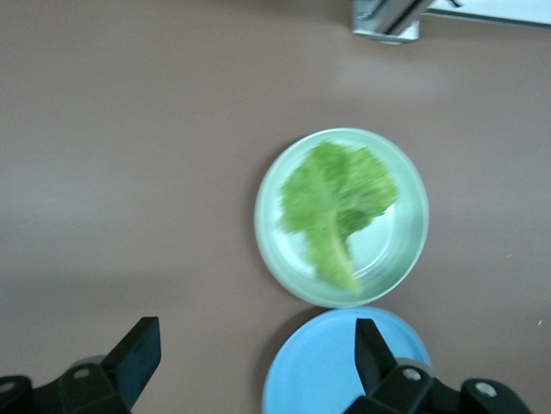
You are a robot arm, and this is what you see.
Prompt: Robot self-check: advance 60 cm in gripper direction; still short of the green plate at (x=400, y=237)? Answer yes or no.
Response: no

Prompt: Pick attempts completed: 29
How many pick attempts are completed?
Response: 29 pick attempts are completed.

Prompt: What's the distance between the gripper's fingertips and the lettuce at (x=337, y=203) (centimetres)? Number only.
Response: 22.9

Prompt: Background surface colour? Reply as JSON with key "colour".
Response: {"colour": "greyish brown"}

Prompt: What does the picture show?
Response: A piece of lettuce lies on a pale green plate beside a blue plate, with black gripper fingers at the bottom edge.

